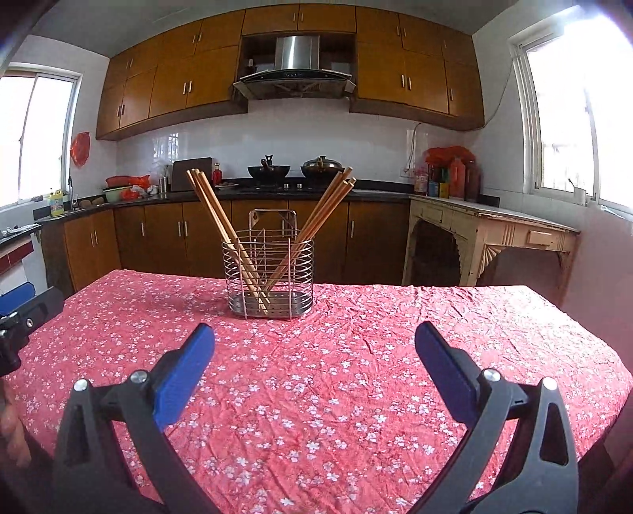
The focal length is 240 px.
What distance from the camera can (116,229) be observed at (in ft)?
5.034

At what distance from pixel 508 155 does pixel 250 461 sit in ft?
6.664

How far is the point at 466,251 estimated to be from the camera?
2.565 ft

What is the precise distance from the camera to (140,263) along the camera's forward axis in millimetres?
1621

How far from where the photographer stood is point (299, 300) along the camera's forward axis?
1.400 feet

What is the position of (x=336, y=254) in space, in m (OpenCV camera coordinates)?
(0.138, -0.025, 1.585)

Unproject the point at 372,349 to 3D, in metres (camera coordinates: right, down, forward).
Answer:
(0.080, 0.129, 0.321)

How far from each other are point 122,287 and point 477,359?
710mm

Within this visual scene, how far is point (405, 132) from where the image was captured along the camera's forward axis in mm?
1826

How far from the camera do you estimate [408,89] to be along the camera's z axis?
4.541 feet

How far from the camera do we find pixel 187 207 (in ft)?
4.861

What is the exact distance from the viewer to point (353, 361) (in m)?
0.296

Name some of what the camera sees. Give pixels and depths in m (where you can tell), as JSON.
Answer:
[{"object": "chopsticks", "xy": [221, 213], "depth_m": 0.360}, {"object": "holder", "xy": [269, 277]}]

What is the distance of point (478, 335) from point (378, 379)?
219mm

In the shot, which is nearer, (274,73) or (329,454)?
(329,454)

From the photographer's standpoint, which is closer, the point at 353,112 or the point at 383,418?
the point at 383,418

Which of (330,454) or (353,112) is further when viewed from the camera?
(353,112)

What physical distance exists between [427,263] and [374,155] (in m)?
1.138
